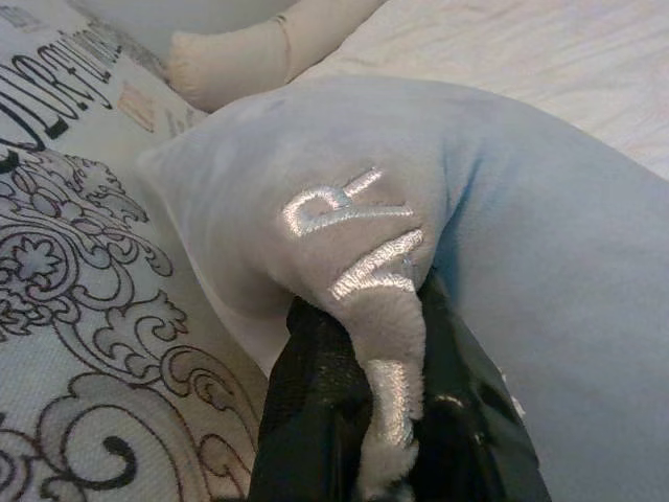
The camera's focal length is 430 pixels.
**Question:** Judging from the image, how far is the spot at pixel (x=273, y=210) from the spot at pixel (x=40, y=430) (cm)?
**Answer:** roughly 9.0 cm

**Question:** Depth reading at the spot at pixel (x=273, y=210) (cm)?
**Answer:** roughly 7.8 cm

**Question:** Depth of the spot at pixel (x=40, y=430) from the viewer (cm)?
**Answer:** roughly 11.1 cm

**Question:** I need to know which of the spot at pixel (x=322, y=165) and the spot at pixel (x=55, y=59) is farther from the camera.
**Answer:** the spot at pixel (x=55, y=59)

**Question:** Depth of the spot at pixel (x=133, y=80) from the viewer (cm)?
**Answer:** roughly 51.7 cm

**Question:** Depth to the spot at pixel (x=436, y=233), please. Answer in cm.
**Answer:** roughly 7.6 cm

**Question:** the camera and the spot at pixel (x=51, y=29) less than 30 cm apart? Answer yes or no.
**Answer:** no

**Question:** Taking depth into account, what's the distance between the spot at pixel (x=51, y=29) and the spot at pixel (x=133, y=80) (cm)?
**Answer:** roughly 9.1 cm

